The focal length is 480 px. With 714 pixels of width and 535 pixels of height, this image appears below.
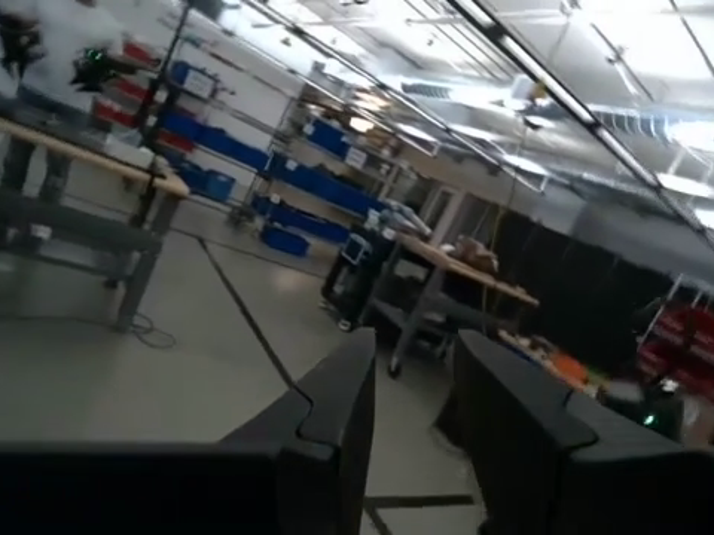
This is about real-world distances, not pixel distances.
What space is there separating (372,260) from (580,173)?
252.1 centimetres

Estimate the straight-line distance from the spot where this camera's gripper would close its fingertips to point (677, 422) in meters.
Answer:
0.475

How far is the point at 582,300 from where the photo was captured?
431.6 centimetres

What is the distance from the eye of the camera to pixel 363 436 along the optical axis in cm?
8.1

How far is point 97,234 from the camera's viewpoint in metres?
2.327

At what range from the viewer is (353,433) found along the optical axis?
70mm

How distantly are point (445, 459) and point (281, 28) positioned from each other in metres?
4.695

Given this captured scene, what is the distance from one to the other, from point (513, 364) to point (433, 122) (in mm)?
5747

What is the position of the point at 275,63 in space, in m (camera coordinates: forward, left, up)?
(5.362, 0.890, 2.256)

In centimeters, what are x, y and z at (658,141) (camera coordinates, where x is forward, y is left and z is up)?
(409.5, -264.5, 110.3)

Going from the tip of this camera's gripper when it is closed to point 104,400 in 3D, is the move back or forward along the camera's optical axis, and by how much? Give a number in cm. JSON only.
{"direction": "forward", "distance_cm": 191.4}

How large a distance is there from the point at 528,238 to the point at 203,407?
3755 mm

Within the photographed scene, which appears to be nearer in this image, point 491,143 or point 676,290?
point 676,290

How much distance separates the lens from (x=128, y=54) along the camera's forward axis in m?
2.984

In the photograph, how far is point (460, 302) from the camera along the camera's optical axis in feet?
13.655

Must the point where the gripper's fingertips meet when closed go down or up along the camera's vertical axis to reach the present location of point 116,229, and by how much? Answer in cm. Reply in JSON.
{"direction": "up", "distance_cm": 20.2}

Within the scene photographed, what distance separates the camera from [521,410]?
2.68 inches

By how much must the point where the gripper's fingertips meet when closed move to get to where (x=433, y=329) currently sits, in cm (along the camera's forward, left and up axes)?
(401.2, -64.6, -51.2)

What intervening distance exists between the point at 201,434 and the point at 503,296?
2.952 metres

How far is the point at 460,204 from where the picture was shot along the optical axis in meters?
5.185

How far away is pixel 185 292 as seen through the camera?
352.1 cm

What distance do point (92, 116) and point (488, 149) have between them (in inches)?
156.02

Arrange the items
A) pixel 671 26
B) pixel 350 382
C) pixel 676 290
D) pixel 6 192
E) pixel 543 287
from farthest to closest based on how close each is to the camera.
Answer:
pixel 543 287 → pixel 676 290 → pixel 671 26 → pixel 6 192 → pixel 350 382

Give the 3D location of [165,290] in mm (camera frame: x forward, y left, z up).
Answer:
(3376, 1317, -161)

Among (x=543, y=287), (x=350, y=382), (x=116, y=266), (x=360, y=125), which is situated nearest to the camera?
(x=350, y=382)

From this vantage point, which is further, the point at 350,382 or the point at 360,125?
the point at 360,125

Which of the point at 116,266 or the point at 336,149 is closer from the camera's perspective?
the point at 116,266
